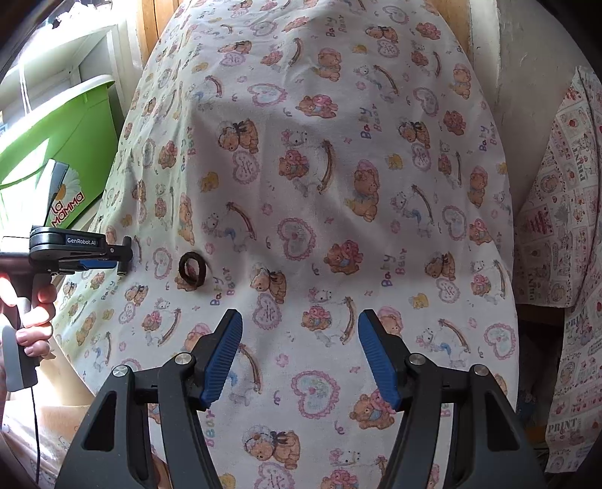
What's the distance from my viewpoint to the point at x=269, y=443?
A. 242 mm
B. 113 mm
B
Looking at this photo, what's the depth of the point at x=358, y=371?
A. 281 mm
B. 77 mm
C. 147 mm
C
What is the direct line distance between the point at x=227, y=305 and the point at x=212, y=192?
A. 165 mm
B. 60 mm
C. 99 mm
C
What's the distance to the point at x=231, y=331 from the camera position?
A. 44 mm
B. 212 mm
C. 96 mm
C
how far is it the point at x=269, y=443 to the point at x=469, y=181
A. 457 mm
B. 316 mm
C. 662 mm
B
